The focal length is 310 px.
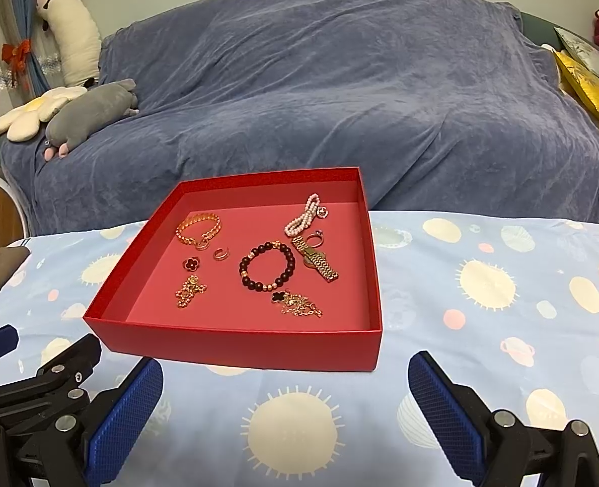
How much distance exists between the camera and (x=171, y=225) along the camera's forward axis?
372 mm

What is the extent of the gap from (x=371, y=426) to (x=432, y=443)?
45mm

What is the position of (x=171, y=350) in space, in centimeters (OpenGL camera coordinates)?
(-10.0, -8.3, -21.9)

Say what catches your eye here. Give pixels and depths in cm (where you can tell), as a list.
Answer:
- gold watch [316,259]: 30.6 cm
- gold chain bracelet [199,231]
- shallow red box [242,344]: 20.2 cm
- dark bead bracelet [267,267]
- pearl strand [302,220]

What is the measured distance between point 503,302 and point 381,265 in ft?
0.426

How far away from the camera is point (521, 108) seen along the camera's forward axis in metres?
0.749

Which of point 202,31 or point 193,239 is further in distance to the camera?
point 202,31

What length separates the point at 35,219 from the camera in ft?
2.955

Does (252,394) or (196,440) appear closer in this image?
(196,440)

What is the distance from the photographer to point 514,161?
67.8cm

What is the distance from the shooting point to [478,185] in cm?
71.3

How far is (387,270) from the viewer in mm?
295

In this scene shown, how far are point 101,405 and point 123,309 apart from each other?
23.2cm

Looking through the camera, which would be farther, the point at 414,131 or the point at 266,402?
the point at 414,131

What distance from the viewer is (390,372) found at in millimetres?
210

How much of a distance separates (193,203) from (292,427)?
1.061 feet

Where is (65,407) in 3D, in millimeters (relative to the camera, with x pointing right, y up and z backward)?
(-85, -58, -76)

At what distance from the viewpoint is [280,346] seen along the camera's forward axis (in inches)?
7.84
